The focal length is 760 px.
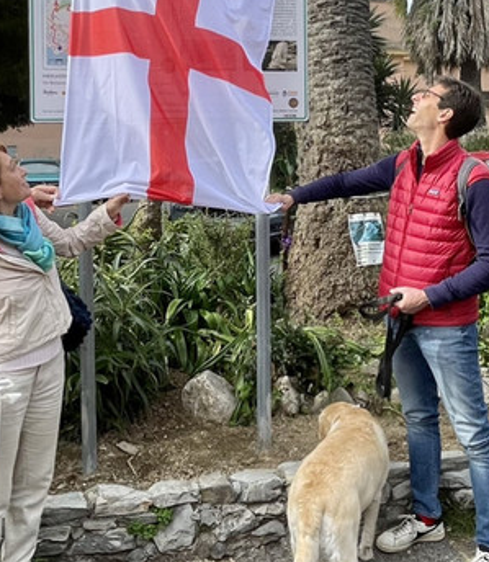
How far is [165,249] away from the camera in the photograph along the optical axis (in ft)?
17.2

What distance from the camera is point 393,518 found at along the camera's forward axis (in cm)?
381

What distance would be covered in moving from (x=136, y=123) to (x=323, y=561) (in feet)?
6.35

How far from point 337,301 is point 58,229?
104 inches

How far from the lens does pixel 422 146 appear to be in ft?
10.8

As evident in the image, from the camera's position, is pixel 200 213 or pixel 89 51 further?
pixel 200 213

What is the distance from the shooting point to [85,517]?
3.34 metres

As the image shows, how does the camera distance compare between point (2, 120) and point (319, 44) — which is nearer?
point (319, 44)

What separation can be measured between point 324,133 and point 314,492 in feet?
10.1

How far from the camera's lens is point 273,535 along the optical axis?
3.63 m

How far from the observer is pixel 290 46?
402 centimetres

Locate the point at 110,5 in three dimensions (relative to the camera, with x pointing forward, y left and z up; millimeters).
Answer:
(3288, 607, 1251)

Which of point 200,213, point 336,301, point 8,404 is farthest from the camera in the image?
point 200,213

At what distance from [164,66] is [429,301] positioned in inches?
61.5

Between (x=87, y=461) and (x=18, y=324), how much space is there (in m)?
1.16

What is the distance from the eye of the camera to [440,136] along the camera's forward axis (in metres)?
3.20

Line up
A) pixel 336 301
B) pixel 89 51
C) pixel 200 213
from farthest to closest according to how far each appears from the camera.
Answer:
pixel 200 213 > pixel 336 301 > pixel 89 51

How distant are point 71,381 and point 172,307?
85 centimetres

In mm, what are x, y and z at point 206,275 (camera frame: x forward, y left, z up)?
(5022, 257, 49)

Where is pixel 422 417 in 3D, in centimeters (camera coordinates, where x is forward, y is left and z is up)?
(354, -77, -59)

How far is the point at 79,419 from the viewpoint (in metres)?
4.04

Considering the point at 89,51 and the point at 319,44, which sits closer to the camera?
the point at 89,51

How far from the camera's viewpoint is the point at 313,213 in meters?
5.26
